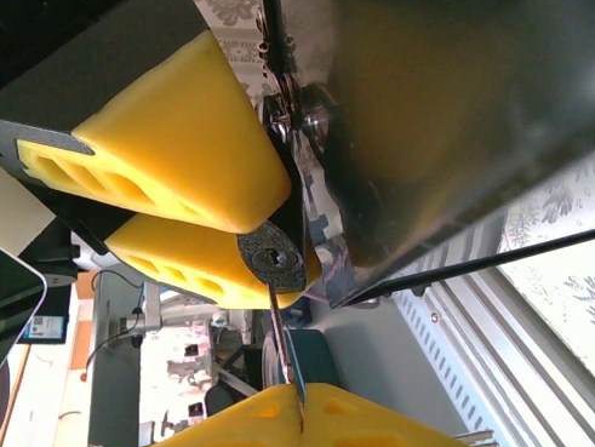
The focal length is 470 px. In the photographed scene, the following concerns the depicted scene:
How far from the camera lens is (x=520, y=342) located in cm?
35.1

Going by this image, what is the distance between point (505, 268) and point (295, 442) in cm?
33.6

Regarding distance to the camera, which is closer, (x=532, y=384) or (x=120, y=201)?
(x=120, y=201)

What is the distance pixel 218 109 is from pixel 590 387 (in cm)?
30.6

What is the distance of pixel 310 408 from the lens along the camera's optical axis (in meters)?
0.078

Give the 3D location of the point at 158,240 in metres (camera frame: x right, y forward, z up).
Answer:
(-0.040, 0.135, -0.005)

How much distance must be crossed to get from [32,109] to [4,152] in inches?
0.89

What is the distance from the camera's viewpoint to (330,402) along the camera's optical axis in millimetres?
81

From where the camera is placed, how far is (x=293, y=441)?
0.069 meters

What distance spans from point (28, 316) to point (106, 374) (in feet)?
2.639

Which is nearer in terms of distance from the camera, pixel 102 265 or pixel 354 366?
pixel 102 265

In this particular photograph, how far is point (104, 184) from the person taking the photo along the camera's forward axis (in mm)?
103

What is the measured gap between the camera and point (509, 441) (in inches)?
14.42

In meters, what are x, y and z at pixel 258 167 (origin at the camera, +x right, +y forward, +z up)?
(-0.008, 0.093, 0.011)

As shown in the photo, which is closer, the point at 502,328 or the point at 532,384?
the point at 532,384

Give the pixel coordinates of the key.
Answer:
[281,331]

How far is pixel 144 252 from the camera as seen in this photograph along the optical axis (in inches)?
5.31

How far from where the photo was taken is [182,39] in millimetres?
98
